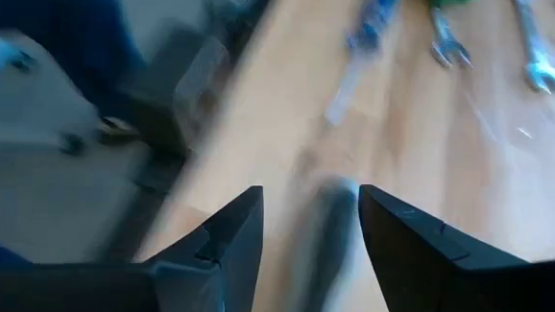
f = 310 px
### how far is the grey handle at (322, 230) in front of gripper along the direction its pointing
Approx. 3.9 cm

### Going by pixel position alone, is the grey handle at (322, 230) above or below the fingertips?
Below

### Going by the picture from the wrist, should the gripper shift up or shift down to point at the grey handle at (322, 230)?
Down

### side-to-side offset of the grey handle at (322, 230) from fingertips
0.9 cm to the right

